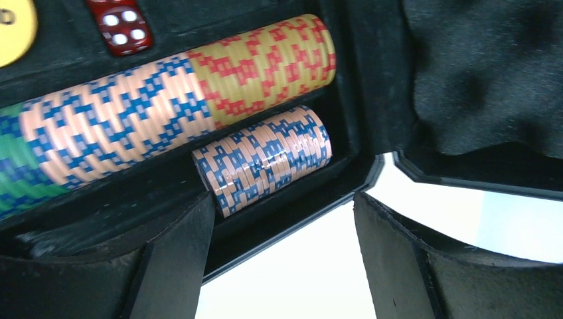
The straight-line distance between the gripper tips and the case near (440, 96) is 10.7 centimetres.
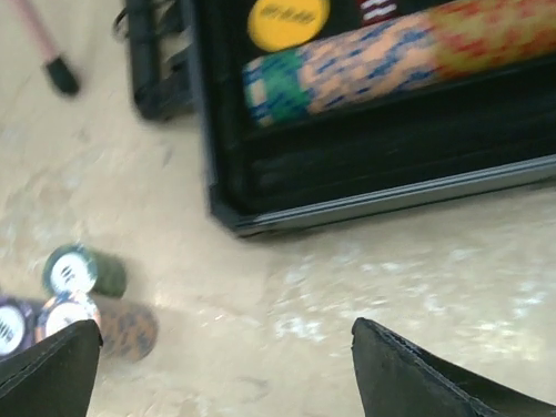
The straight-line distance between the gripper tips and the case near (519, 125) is 21.8 centimetres.
